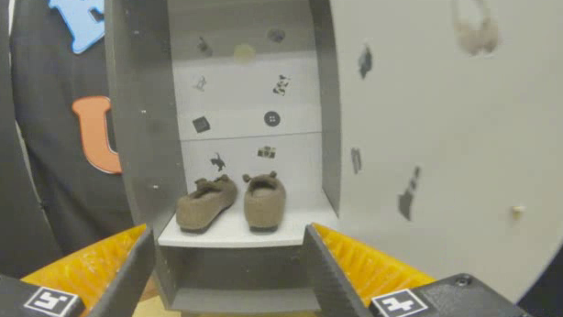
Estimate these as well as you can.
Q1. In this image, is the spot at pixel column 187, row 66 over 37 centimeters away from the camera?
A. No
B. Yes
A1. B. Yes

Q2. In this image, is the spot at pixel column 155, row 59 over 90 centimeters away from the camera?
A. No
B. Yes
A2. A. No

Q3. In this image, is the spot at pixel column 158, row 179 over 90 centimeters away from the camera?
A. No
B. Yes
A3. A. No

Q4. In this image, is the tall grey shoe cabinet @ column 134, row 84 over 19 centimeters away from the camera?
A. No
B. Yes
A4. B. Yes

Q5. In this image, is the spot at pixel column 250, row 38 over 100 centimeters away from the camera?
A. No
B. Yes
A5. A. No

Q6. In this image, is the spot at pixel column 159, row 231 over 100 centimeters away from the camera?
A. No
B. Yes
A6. A. No

